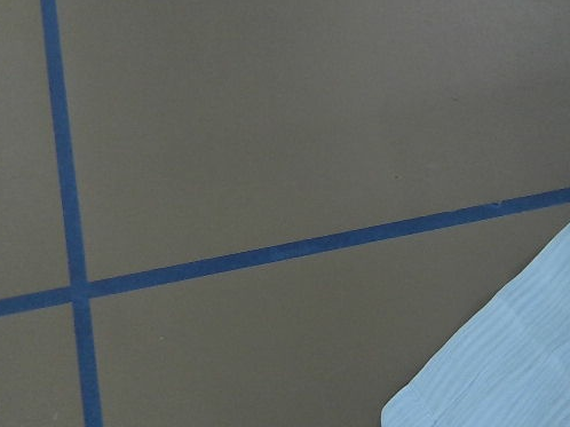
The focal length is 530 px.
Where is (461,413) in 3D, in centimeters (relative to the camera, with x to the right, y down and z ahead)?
(10.5, 11.9, 31.0)

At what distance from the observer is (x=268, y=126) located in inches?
13.68

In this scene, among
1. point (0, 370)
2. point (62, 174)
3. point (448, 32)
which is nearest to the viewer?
point (0, 370)

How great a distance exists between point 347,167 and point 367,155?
0.64 inches

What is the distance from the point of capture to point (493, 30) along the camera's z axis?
36.4 cm

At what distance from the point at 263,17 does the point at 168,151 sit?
0.371 ft

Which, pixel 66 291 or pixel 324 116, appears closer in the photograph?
pixel 66 291

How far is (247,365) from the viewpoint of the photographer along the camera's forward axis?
0.317 m

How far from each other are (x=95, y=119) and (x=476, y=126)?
249 millimetres

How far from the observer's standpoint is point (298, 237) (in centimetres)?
33.3

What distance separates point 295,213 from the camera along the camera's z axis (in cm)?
33.6

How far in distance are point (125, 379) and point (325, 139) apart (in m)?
0.190

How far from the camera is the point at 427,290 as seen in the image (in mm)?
327

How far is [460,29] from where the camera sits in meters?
0.364

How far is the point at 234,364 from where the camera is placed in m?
0.317

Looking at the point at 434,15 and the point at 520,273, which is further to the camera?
the point at 434,15

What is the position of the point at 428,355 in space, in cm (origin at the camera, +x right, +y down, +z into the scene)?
(8.7, 8.6, 32.0)

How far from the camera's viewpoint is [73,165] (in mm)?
341

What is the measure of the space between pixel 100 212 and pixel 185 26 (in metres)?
0.136

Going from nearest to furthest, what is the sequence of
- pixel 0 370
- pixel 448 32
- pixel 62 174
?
1. pixel 0 370
2. pixel 62 174
3. pixel 448 32

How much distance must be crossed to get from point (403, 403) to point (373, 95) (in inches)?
7.70

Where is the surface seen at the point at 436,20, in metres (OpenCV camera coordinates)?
(0.106, -0.135, 0.365)

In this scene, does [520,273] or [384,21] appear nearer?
[520,273]
